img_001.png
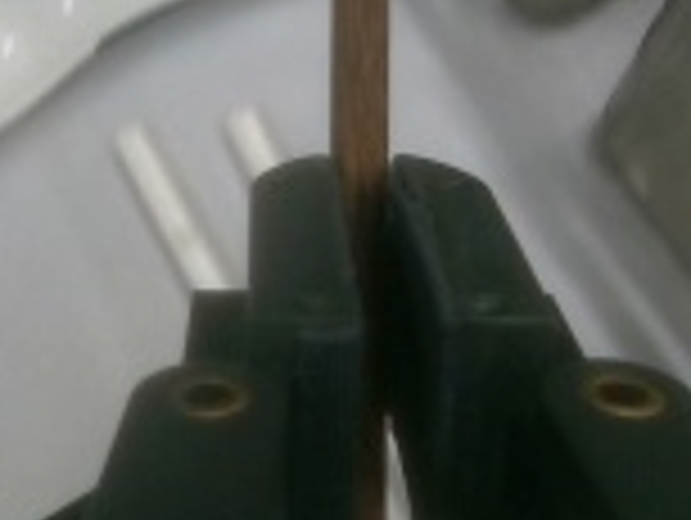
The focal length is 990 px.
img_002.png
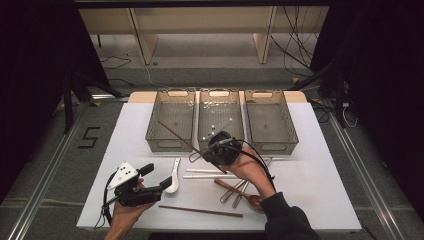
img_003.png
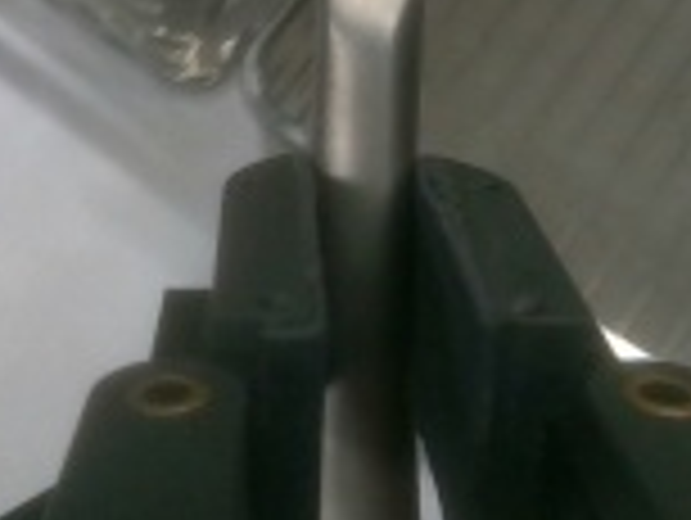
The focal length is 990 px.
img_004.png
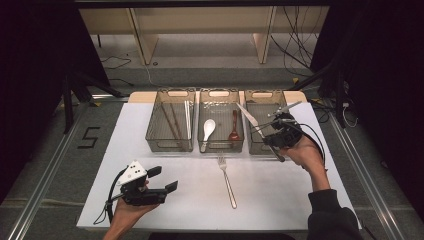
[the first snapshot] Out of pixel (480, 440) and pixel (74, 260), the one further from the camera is pixel (74, 260).
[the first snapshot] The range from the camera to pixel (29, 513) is twenty centimetres.
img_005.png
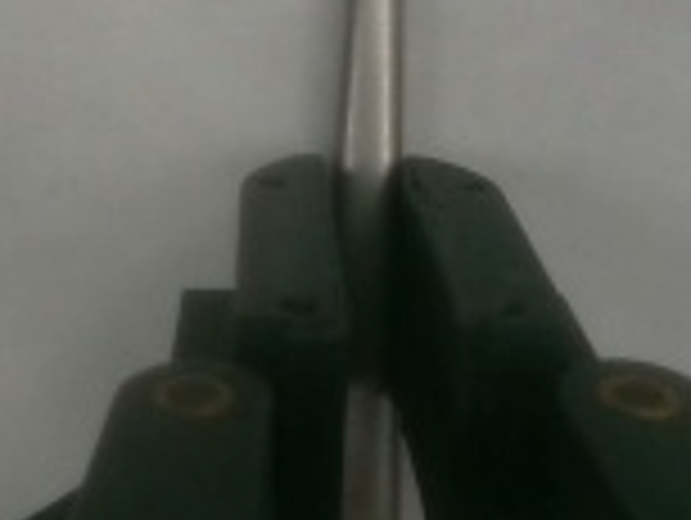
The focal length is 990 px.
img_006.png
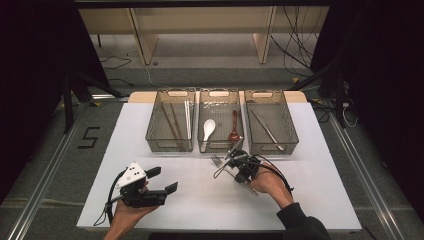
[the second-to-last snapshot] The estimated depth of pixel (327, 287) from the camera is eight centimetres.
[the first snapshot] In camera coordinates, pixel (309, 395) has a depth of seven centimetres.
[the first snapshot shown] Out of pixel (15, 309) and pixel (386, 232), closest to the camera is pixel (386, 232).
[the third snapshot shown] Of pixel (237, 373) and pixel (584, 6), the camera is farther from pixel (584, 6).
